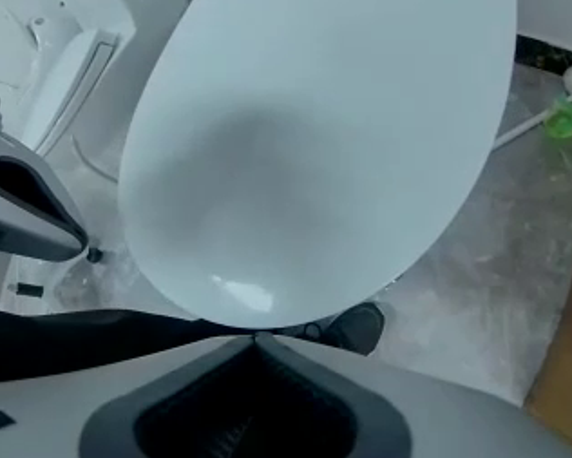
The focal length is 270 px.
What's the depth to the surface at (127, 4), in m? The surface at (127, 4) sits about 0.525m away.
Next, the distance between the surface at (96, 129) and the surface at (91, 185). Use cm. Looks like 63.0cm.
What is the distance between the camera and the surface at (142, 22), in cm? That's 58.4cm.
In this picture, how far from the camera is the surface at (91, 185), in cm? I'd estimate 113.6cm.
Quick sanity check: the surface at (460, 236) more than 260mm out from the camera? Yes.
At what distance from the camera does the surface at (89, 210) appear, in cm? Maybe 109.4cm.
